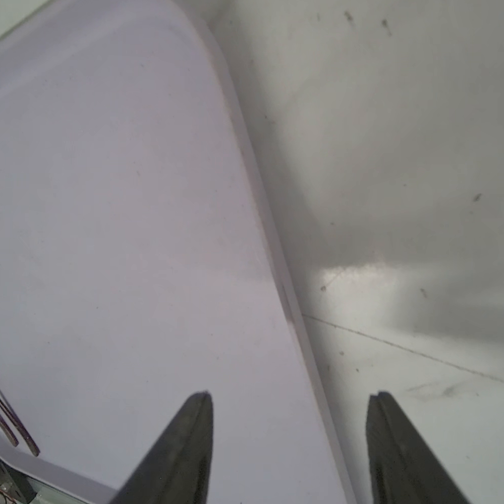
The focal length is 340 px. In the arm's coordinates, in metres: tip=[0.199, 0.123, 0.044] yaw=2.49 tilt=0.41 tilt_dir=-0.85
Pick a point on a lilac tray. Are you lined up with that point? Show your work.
Lilac tray: at (82, 152)
Spot straight below the gripper: (332, 336)
Gap right in the picture ≈ -0.102 m
Gap up in the picture ≈ 0.054 m
Picture right, in the arm's axes = (cos(yaw), sin(yaw)) = (cos(2.49), sin(2.49)) = (-0.795, 0.606)
Picture up, in the arm's axes = (-sin(yaw), cos(yaw)) = (-0.606, -0.795)
Move = gap right · picture right + gap up · picture up = -0.102 · (-0.795, 0.606) + 0.054 · (-0.606, -0.795) = (0.048, -0.105) m
Target = tip + move = (0.199, 0.123) + (0.048, -0.105) = (0.247, 0.018) m
Distance to move = √(0.048² + (-0.105)²) = 0.115 m
Lined up (within 0.02 m)? 0.115 ≥ 0.02, so no
